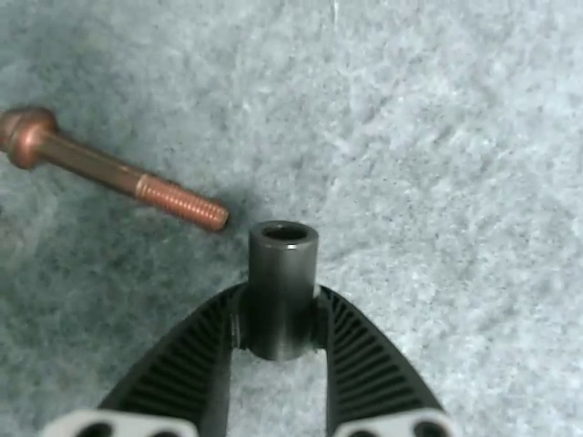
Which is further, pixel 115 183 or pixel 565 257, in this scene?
pixel 565 257

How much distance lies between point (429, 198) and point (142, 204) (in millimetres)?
100

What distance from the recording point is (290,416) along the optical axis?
130 millimetres

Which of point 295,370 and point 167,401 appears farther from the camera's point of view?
point 295,370

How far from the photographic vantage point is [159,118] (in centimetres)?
14.3

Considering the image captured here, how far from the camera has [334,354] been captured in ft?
0.31

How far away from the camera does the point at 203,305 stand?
0.350 feet

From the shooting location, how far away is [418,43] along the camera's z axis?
0.533 ft

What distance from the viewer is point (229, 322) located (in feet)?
0.34

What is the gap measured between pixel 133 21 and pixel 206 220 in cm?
8.0

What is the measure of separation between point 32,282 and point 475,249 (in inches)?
5.80

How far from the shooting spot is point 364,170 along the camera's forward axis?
0.15m

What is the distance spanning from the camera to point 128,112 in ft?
0.47

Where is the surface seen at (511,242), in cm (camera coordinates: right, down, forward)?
(7.6, 0.9, 15.0)

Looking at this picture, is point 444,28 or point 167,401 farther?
point 444,28

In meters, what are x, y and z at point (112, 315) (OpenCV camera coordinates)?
(-0.060, 0.030, 0.129)

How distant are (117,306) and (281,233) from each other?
0.06m
